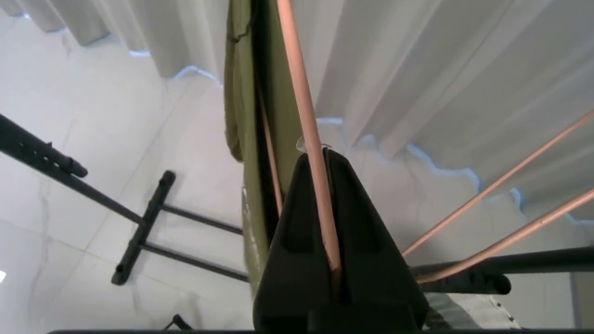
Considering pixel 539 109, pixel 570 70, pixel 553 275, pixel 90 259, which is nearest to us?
pixel 570 70

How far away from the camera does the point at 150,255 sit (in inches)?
39.93

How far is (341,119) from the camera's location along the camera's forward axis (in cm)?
123.9

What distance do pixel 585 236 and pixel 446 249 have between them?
637mm

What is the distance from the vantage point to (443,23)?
69.1 centimetres

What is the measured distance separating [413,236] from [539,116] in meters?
0.563

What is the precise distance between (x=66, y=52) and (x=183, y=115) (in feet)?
1.910

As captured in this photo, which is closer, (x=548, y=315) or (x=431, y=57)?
(x=431, y=57)

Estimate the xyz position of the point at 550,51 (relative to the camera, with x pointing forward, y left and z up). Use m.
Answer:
(0.675, -0.588, 0.265)

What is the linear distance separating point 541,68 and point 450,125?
1.107 ft

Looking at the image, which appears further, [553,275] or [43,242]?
[553,275]

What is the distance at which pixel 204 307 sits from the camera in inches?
38.48

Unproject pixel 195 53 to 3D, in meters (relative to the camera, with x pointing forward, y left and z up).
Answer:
(1.194, 0.392, 0.455)

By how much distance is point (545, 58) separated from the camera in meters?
0.695

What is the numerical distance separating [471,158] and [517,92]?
38.8cm

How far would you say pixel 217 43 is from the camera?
3.526 ft

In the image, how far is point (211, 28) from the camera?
101.8 cm

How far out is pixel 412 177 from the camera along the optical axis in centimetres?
122.4

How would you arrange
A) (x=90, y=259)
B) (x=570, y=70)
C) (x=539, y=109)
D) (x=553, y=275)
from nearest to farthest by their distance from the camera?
(x=570, y=70) < (x=539, y=109) < (x=90, y=259) < (x=553, y=275)

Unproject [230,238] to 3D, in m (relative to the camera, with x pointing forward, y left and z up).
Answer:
(1.058, 0.221, -0.253)

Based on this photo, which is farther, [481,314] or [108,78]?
[108,78]

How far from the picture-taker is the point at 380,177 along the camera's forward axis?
1.205m

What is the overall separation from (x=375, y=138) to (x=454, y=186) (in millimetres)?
388
